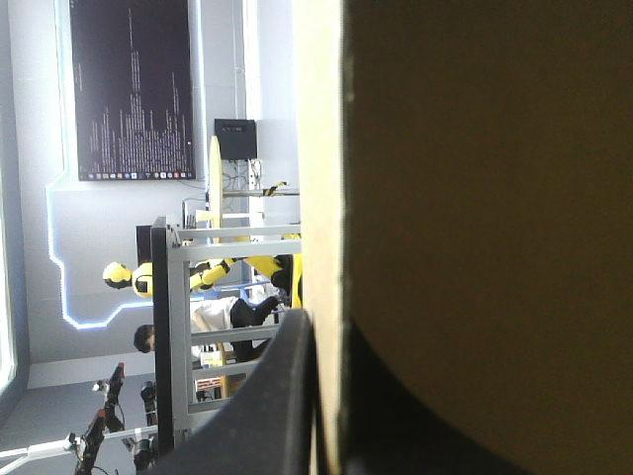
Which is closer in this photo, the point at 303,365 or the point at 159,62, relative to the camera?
the point at 303,365

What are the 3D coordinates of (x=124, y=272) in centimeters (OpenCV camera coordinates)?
(-114.0, 36.1, 297.4)

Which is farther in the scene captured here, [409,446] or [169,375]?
[169,375]

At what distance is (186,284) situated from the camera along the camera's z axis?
5.176ft

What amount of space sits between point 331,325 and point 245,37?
15.984 ft

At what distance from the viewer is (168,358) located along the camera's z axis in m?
1.508

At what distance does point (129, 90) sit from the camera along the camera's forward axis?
448.7 centimetres

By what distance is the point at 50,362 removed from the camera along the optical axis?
464.0 cm

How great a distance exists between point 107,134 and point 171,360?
11.549 feet

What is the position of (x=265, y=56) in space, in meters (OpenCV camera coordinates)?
(-0.403, -1.338, 4.199)

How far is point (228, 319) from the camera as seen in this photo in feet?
11.442

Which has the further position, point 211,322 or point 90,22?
point 90,22

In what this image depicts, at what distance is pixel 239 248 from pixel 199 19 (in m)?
3.601

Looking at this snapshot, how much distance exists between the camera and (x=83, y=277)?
4648mm

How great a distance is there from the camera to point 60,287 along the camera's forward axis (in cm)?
461.9

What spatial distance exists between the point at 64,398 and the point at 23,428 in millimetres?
441

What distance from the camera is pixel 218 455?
2.44 inches
